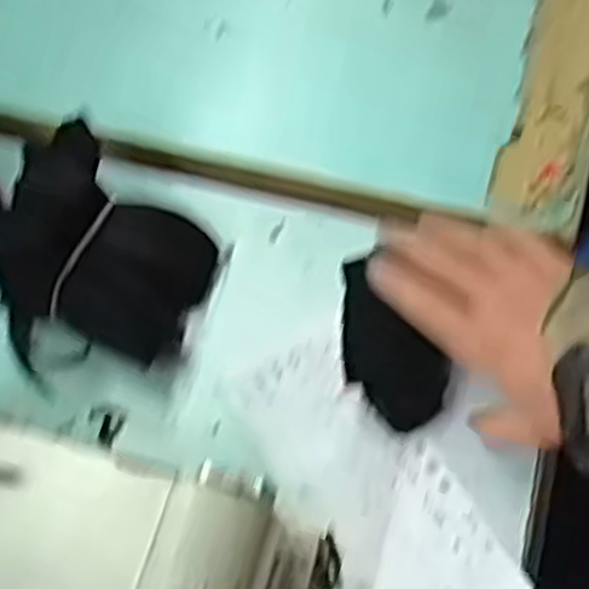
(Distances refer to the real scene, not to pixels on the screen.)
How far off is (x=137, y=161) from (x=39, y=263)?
13.1 cm

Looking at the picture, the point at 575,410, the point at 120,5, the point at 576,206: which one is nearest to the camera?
the point at 575,410

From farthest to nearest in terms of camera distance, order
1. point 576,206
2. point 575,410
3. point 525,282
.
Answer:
point 576,206
point 525,282
point 575,410

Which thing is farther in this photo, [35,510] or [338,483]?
[338,483]

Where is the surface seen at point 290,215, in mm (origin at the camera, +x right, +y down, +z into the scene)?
(-2, -52, 601)

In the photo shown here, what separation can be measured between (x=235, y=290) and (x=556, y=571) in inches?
34.74

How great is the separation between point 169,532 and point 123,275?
0.651ft

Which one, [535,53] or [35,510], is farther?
[535,53]

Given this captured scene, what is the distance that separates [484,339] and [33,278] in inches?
10.09

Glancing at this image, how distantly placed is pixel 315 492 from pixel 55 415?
0.167m

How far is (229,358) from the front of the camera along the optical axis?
55.4cm

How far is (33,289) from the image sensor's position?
517mm

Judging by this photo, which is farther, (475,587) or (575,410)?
(475,587)

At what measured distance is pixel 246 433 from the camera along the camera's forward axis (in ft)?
1.740

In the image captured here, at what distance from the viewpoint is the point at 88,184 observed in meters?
0.534

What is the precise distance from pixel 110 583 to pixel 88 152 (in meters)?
0.274

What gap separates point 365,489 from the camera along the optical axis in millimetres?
515

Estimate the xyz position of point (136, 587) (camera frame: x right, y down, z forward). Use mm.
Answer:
(-65, 120, 360)

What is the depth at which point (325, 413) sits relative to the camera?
53.2 cm

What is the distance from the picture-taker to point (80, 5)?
0.634 m

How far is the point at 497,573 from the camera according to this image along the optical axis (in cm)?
49.0

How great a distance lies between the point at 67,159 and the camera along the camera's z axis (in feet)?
1.733

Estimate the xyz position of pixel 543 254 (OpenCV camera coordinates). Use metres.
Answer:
(0.133, -0.021, 0.473)
